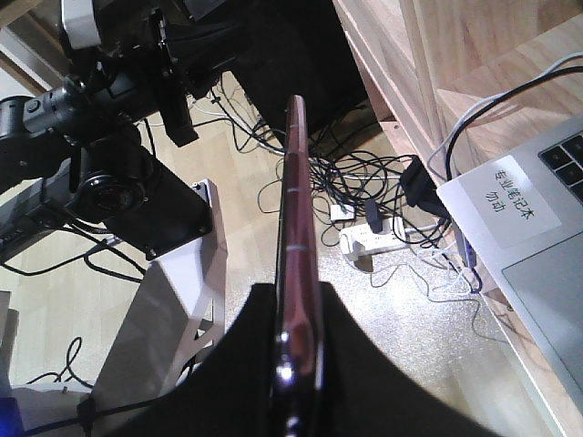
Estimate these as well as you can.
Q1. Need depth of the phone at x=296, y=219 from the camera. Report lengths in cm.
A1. 11.7 cm

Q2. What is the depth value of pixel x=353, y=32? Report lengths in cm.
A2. 97.1 cm

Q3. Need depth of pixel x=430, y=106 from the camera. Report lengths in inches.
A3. 21.8 in

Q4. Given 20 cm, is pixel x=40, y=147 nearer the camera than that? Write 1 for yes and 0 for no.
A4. 0

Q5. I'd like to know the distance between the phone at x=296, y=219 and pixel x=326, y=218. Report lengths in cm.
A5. 130.1 cm

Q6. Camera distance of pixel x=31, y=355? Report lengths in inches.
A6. 61.6 in

